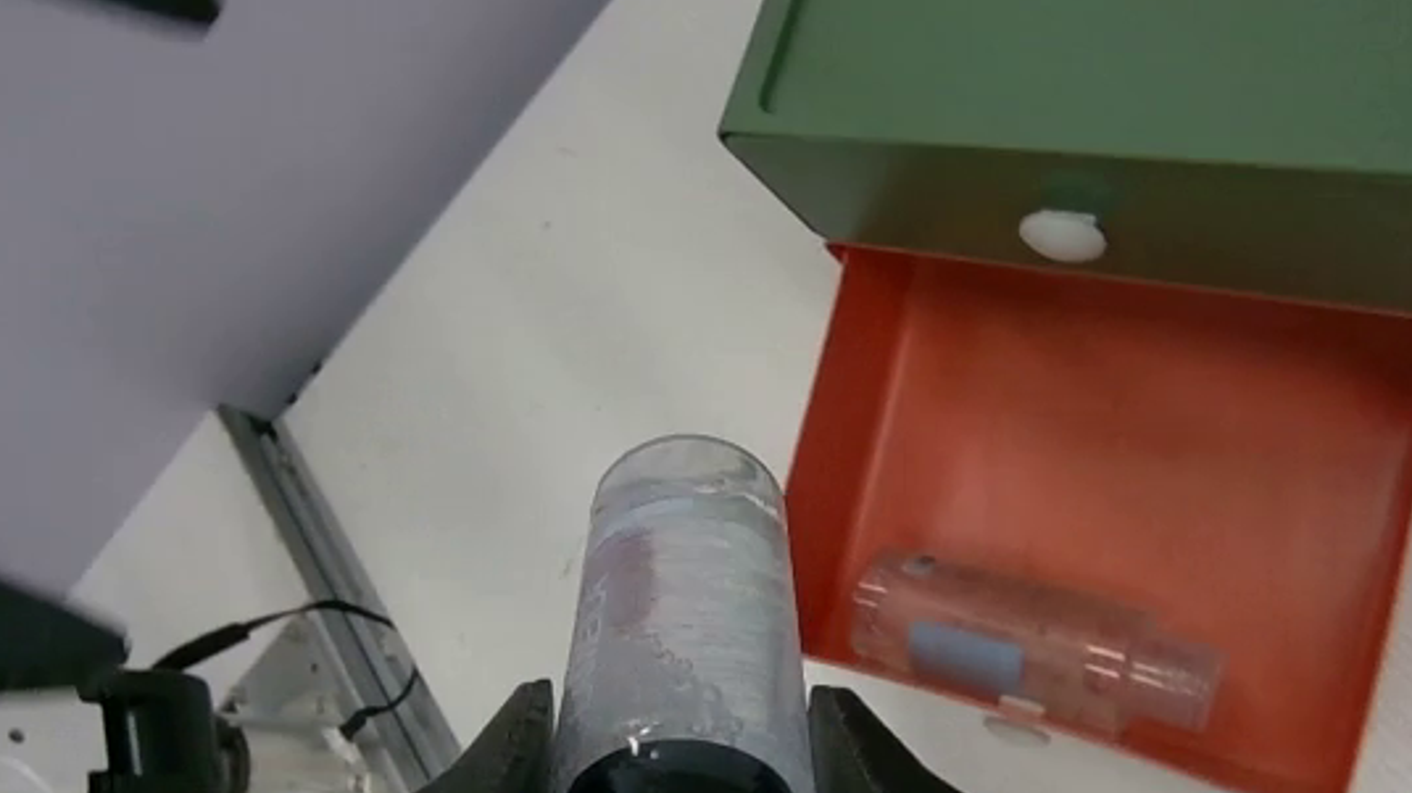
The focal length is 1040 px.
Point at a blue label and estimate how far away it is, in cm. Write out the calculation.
Pixel: (965, 657)
Edges: (909, 643), (1021, 672)
Apparent size = sqrt((1021 - 909)^2 + (672 - 643)^2) = 116 px
True size: about 3.7 cm
Distance from the camera = focal length * true size / apparent size = 1040 * 3.7 / 116 = 33.2 cm
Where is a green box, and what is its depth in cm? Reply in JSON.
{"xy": [1276, 90], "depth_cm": 21.4}
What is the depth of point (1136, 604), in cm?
34.6
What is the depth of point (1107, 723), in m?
0.323
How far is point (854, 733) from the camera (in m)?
0.117
